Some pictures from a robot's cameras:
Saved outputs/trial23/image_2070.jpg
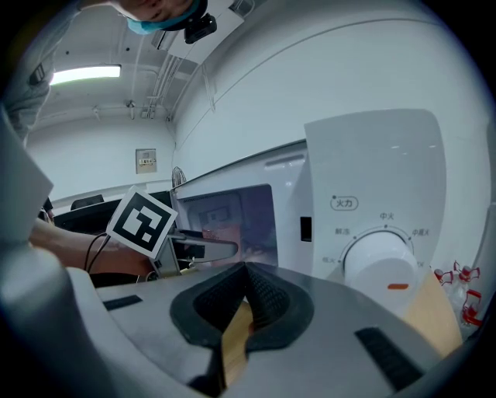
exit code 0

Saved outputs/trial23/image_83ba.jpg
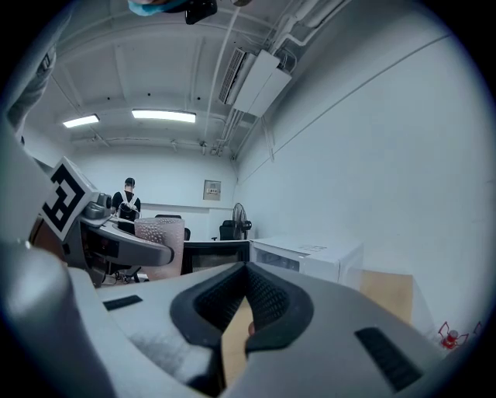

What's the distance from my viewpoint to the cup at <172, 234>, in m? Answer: 0.14
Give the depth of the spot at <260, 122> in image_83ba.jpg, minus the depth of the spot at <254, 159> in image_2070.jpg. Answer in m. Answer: 2.01
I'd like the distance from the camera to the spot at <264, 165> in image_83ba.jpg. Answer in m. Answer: 1.95
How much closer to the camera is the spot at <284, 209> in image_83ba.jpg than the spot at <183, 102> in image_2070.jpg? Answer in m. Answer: 0.36
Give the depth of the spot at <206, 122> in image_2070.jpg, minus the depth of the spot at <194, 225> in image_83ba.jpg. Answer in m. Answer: -1.38
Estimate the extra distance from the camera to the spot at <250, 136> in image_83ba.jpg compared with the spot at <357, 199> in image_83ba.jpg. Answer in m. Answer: 1.82
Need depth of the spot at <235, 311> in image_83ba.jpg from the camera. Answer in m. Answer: 0.08
